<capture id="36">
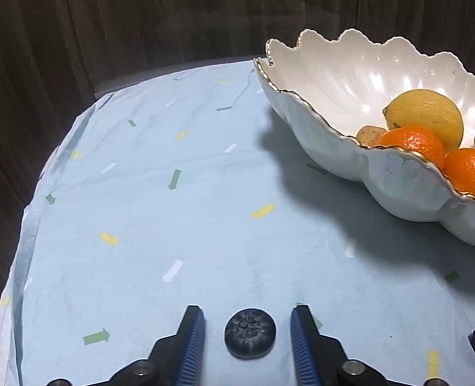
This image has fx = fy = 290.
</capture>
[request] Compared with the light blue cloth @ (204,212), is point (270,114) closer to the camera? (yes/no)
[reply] no
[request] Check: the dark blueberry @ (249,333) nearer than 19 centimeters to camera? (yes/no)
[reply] yes
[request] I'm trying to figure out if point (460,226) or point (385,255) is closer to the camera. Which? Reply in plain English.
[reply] Point (460,226) sits closer.
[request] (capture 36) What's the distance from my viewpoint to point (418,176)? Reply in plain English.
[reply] Depth: 9.5 centimeters.
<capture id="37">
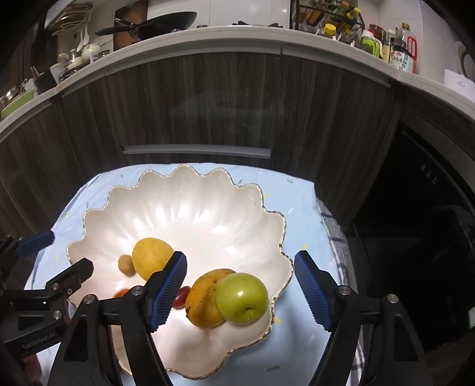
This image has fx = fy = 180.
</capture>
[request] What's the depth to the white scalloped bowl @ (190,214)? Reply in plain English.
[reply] The camera is 28.0 centimeters from the white scalloped bowl @ (190,214).
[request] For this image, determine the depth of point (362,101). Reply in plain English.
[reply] It's 38.8 centimeters away.
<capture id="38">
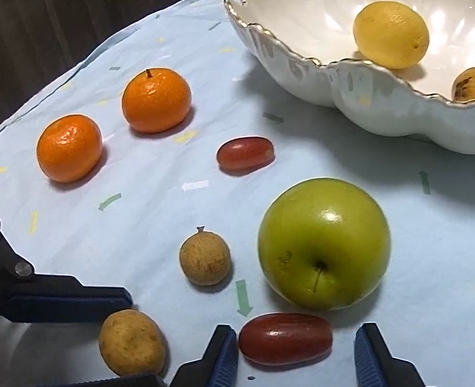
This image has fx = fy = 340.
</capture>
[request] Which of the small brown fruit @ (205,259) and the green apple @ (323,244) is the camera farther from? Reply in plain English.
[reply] The small brown fruit is more distant.
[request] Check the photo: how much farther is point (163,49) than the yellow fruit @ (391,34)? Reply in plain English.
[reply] About 11.6 centimeters.
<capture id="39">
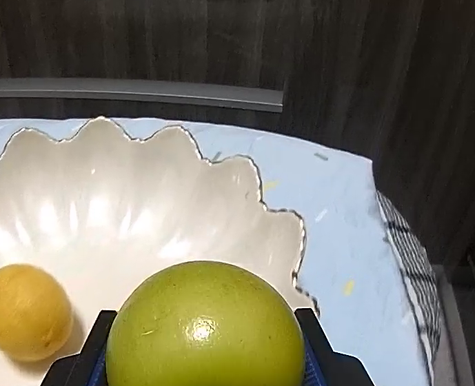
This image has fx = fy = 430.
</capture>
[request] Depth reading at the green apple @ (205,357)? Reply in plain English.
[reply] Its depth is about 7.8 centimeters.
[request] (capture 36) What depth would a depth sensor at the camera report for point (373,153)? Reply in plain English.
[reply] I'd say 10.8 centimeters.
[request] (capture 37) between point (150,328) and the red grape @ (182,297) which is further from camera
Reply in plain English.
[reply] The red grape @ (182,297), I'd say.
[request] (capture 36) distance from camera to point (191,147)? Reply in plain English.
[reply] I'd say 21.9 centimeters.
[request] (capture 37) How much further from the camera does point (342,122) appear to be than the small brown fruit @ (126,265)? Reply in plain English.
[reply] Close to 25.7 centimeters.
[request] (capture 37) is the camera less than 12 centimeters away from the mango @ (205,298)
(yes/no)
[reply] no
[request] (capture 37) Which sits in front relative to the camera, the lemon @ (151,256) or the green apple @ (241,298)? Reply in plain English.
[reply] The green apple, it seems.
